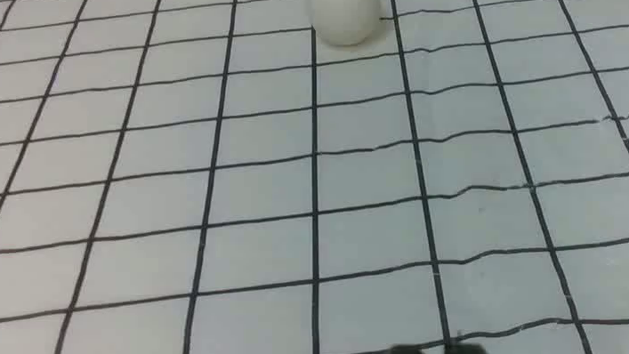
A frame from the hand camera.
Tell me the distance from the viewpoint to the ball at (345,6). I need it in inches. Format: JSON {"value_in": 16.8}
Is the point at (600,228) farther from the camera than the point at (369,82), or is it the other way around? Format: JSON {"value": "point at (369,82)"}
Work out how far the ball at (345,6) is from the point at (334,237). I need it in inches. Format: JSON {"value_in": 5.9}
How far off is the point at (198,4) from the point at (20,310) in inches? Format: JSON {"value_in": 9.3}
